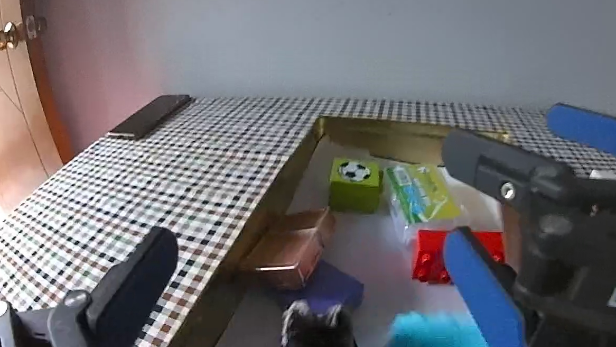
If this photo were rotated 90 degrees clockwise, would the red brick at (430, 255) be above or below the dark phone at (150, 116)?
Below.

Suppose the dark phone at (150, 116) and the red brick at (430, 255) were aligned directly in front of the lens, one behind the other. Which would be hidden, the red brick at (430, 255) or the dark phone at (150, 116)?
The dark phone.

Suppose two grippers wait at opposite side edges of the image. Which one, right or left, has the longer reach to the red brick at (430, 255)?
Left.

